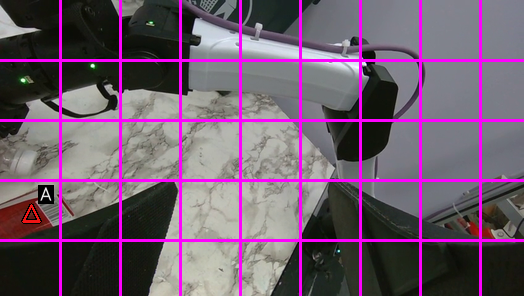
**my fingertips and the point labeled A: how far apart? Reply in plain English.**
Approximately 245 millimeters.

